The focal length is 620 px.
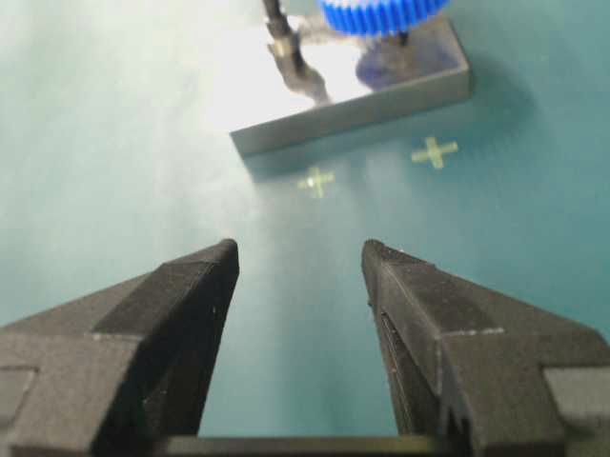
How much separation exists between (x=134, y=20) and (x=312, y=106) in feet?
0.76

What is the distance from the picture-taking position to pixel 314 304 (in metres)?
0.32

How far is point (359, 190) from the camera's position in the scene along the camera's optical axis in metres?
0.35

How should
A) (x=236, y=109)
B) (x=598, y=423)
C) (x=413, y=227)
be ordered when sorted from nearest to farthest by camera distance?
1. (x=598, y=423)
2. (x=413, y=227)
3. (x=236, y=109)

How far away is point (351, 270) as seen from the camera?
324 millimetres

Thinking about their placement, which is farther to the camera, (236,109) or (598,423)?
(236,109)

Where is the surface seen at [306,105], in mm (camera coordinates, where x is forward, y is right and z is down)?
(374, 3, -80)

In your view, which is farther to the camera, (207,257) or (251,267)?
(251,267)

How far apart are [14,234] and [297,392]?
22.5 cm

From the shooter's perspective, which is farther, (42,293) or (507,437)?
(42,293)

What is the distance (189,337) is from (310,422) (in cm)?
17.8

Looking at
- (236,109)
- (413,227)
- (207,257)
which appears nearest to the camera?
(207,257)

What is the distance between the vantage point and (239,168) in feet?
1.27

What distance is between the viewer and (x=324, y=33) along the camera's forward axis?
16.15 inches

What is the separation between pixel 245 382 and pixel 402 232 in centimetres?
11.3

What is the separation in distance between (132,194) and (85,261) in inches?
2.10

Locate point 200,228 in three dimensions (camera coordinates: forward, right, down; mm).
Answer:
(365, -59, -5)

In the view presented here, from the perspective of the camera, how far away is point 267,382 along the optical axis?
29.8 cm

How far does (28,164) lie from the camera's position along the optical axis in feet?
1.44

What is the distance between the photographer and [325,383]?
0.953 ft

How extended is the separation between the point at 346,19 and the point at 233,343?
18.7 centimetres

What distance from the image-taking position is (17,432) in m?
0.08

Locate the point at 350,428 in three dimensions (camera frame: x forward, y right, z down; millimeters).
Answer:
(275, 22, 85)
